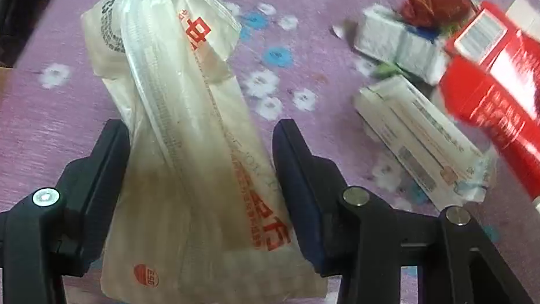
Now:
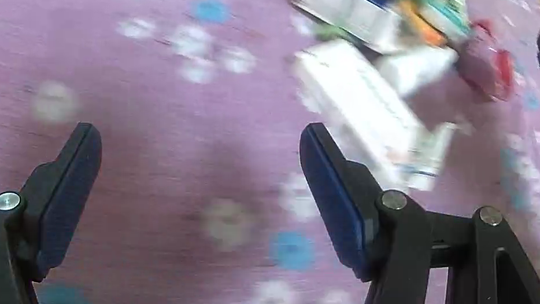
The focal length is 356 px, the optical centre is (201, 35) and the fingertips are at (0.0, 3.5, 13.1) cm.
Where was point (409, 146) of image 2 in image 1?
[464, 165]
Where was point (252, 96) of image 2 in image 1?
[317, 129]
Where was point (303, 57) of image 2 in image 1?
[362, 93]
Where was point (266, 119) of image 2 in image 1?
[330, 149]
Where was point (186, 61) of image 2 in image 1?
[258, 101]
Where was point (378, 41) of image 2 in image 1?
[431, 74]
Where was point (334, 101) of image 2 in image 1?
[393, 130]
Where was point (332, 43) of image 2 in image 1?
[389, 79]
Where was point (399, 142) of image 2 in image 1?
[455, 162]
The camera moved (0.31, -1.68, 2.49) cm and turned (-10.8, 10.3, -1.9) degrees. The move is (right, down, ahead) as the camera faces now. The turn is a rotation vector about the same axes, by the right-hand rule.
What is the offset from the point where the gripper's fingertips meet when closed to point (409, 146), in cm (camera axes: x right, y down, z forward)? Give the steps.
Match in image 1: (464, 165)
Lens distortion: too large to triangulate
Depth by eye ≈ 19.0 cm
Right of the camera ≈ 13.2 cm
Down from the camera ≈ 7.1 cm
Offset = (right, down, depth) − fingertips = (13.2, 7.1, 19.0) − (0.0, 3.5, 13.1) = (13.2, 3.6, 5.9) cm
Between the fingers? no
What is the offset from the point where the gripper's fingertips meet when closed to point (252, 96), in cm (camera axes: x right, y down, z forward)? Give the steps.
Match in image 1: (317, 129)
Lens distortion: too large to triangulate
Depth by eye ≈ 21.4 cm
Right of the camera = (x − centre x) × depth / focal length = (252 − 201) × 21.4 / 356 = 3.1 cm
Down from the camera = (y − centre y) × depth / focal length = (96 − 35) × 21.4 / 356 = 3.7 cm
Offset = (right, down, depth) − fingertips = (3.1, 3.7, 21.4) − (0.0, 3.5, 13.1) = (3.1, 0.2, 8.3) cm
Between the fingers? no
